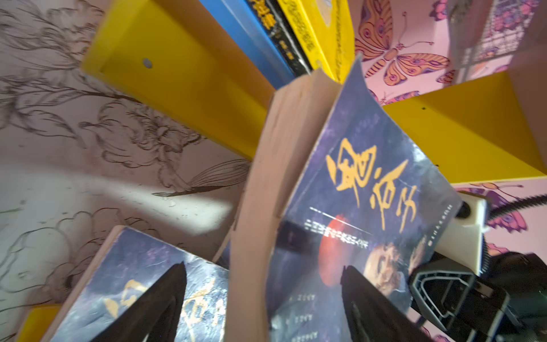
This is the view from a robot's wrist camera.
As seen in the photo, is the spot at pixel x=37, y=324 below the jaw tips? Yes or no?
yes
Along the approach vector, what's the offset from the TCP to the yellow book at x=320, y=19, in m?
0.134 metres
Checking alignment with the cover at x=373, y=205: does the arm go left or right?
right
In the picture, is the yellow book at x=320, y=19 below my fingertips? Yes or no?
no
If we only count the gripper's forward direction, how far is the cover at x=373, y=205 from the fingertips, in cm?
3.3 centimetres
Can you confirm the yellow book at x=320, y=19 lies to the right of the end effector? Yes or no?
yes
